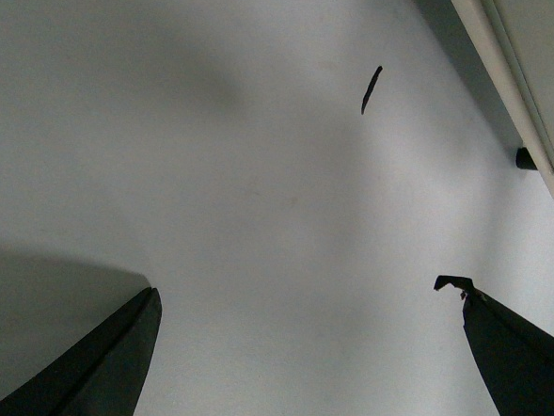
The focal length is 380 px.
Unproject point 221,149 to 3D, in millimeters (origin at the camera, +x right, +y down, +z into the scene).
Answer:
(-16, -17, 108)

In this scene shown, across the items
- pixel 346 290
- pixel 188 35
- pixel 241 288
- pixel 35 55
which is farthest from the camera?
pixel 346 290

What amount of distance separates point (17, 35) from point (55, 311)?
0.06 metres

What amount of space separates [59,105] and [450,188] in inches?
7.58

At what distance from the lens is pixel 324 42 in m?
0.13

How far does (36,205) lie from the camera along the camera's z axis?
8.0cm

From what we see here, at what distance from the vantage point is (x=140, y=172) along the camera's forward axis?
0.09 m

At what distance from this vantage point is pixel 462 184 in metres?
0.22

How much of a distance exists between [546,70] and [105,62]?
15.9 centimetres

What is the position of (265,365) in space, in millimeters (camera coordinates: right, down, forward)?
(-4, 55, 131)

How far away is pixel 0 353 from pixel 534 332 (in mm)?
115

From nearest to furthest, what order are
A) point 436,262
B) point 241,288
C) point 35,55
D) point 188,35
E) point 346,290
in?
point 35,55
point 188,35
point 241,288
point 346,290
point 436,262

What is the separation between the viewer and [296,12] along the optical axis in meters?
0.12

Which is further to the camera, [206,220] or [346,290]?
[346,290]

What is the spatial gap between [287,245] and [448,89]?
12.5 centimetres

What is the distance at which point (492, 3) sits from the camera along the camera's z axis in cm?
12.7

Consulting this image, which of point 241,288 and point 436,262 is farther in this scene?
point 436,262

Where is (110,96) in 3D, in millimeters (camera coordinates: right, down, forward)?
(-39, -26, 87)

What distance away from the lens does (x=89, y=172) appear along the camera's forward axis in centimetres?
8.6

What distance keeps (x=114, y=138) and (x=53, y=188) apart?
1.8 centimetres

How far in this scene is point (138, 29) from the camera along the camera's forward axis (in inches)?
3.48

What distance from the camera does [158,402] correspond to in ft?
0.34
